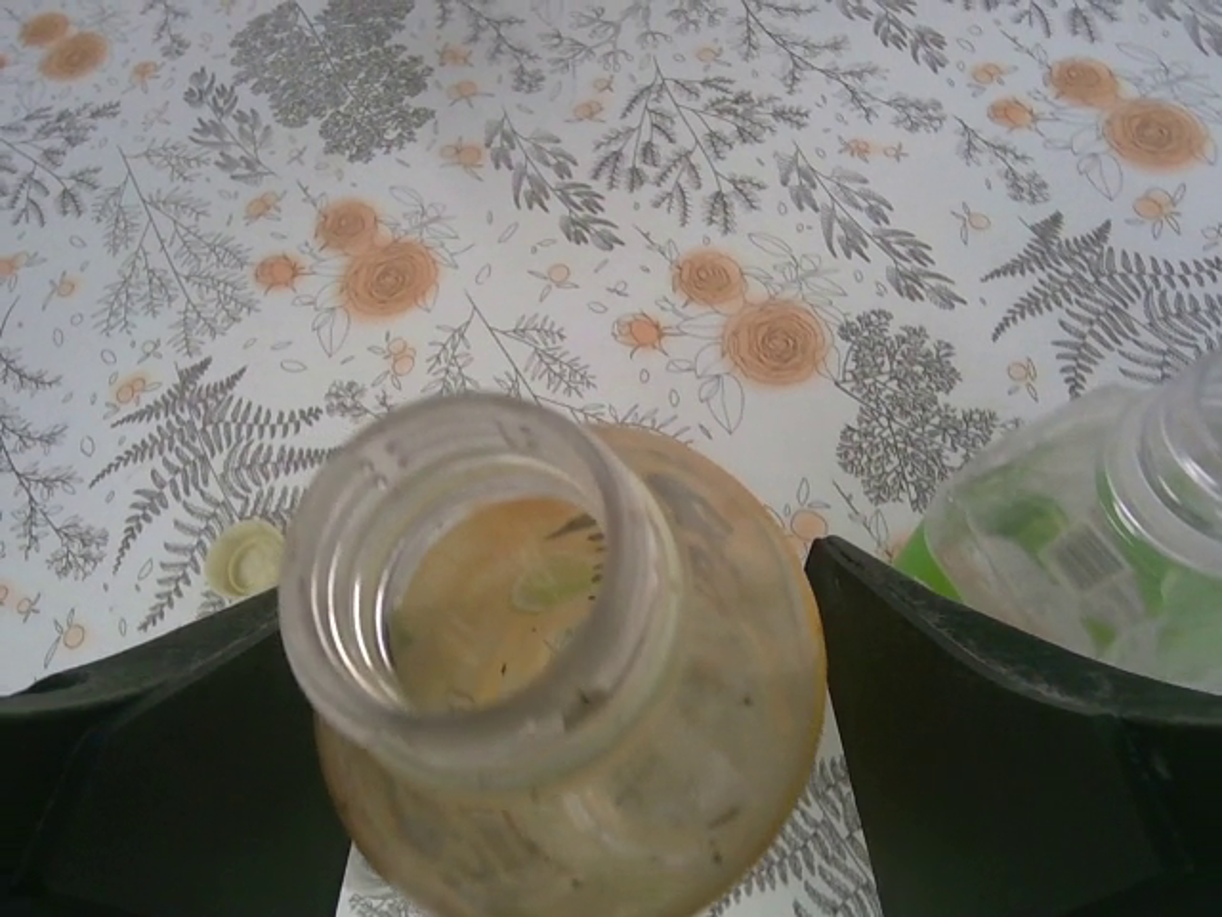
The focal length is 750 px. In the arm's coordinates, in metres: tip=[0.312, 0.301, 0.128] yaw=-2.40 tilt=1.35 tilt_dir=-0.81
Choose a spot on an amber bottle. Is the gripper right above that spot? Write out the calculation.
Amber bottle: at (573, 822)
Where the gripper would land: (646, 670)
Gap right in the image ≈ 0.002 m
Gap up in the image ≈ -0.049 m
Image right, in the arm's axes = (cos(yaw), sin(yaw)) = (cos(-2.40), sin(-2.40)) = (-0.737, -0.675)
Image up, in the arm's axes = (-sin(yaw), cos(yaw)) = (0.675, -0.737)
Move = gap right · image right + gap up · image up = 0.002 · (-0.737, -0.675) + (-0.049) · (0.675, -0.737) = (-0.035, 0.035) m
New position = tip + move = (0.312, 0.301) + (-0.035, 0.035) = (0.277, 0.336) m
Distance to move = √((-0.035)² + 0.035²) = 0.049 m
Lined up (within 0.02 m)? 0.049 ≥ 0.02, so no
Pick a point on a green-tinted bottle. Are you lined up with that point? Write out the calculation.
Green-tinted bottle: at (1070, 556)
Where the gripper would land: (646, 670)
Gap right in the image ≈ 0.086 m
Gap up in the image ≈ -0.005 m (measured parallel to the ground, though from here the point appears above the landing spot)
Image right, in the arm's axes = (cos(yaw), sin(yaw)) = (cos(-2.40), sin(-2.40)) = (-0.737, -0.675)
Image up, in the arm's axes = (-sin(yaw), cos(yaw)) = (0.675, -0.737)
Move = gap right · image right + gap up · image up = 0.086 · (-0.737, -0.675) + (-0.005) · (0.675, -0.737) = (-0.067, -0.054) m
New position = tip + move = (0.312, 0.301) + (-0.067, -0.054) = (0.245, 0.247) m
Distance to move = √((-0.067)² + (-0.054)²) = 0.086 m
Lined up (within 0.02 m)? 0.086 ≥ 0.02, so no
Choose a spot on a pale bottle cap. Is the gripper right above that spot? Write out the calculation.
Pale bottle cap: at (245, 560)
Where the gripper would land: (646, 670)
Gap right in the image ≈ -0.153 m
Gap up in the image ≈ 0.044 m
Image right, in the arm's axes = (cos(yaw), sin(yaw)) = (cos(-2.40), sin(-2.40)) = (-0.737, -0.675)
Image up, in the arm's axes = (-sin(yaw), cos(yaw)) = (0.675, -0.737)
Move = gap right · image right + gap up · image up = -0.153 · (-0.737, -0.675) + 0.044 · (0.675, -0.737) = (0.142, 0.071) m
New position = tip + move = (0.312, 0.301) + (0.142, 0.071) = (0.454, 0.372) m
Distance to move = √(0.142² + 0.071²) = 0.159 m
Lined up (within 0.02 m)? 0.159 ≥ 0.02, so no
